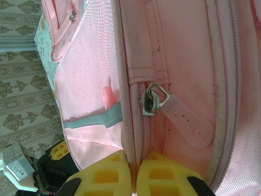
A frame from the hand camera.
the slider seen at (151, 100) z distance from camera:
7.1 centimeters
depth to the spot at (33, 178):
26.2 centimeters
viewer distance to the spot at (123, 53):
7.0 centimeters
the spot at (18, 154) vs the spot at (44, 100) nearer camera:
The spot at (18, 154)
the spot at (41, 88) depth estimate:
72.5 centimeters
